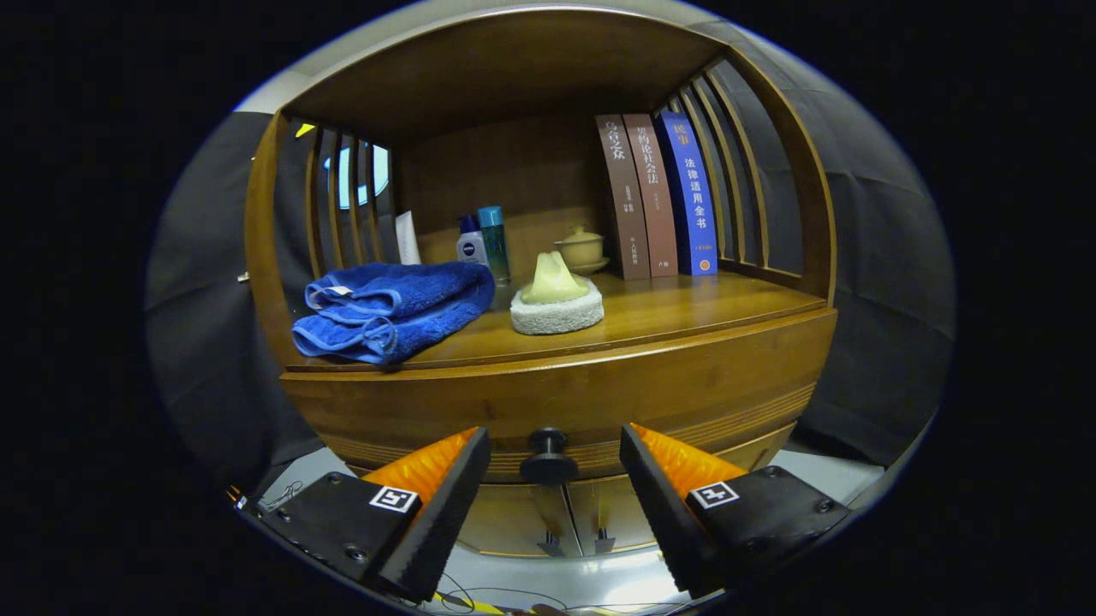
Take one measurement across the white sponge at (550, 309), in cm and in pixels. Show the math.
True span: about 6.9 cm
Opposite edges: (511, 318), (601, 299)
Span in pixels = sqrt((601 - 511)^2 + (318 - 299)^2) = 92 px
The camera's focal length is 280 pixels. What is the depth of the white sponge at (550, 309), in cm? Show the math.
Distance = focal length * true span / span in pixels = 280 * 6.9 / 92 = 21.0 cm
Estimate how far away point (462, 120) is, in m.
0.363
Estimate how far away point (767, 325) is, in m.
0.160
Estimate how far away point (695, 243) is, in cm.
30.7
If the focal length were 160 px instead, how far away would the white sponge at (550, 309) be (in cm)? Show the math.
Distance = focal length * true span / span in pixels = 160 * 6.9 / 92 = 12.0 cm
